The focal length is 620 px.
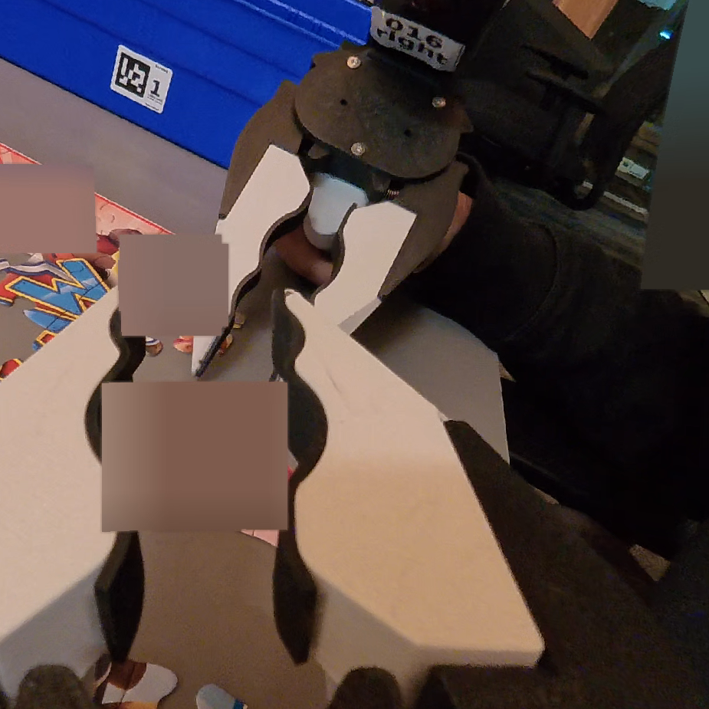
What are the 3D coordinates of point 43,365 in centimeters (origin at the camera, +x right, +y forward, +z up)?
(-5.3, 9.6, -0.2)

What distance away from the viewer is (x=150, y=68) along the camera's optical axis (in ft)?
1.272

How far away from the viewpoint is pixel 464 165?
0.912 feet

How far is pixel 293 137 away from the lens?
0.263 meters

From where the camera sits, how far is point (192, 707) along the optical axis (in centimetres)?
15.9

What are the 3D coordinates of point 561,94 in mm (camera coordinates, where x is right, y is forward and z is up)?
(506, 1754, 674)

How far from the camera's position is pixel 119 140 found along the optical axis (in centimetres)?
38.4

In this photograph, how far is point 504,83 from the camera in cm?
225.6

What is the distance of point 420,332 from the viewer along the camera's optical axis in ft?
1.226

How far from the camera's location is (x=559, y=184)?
1.984 meters

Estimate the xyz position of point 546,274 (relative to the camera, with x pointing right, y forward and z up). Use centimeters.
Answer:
(10.3, 38.2, 4.6)

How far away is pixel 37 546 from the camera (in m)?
0.068
